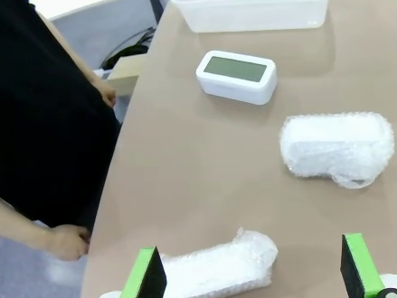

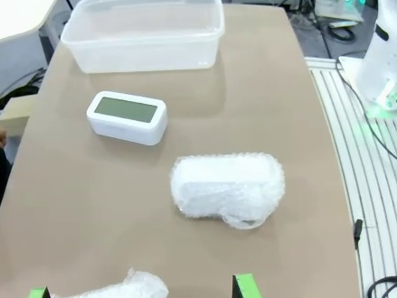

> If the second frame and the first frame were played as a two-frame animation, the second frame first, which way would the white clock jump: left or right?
right
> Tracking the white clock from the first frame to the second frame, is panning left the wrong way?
no
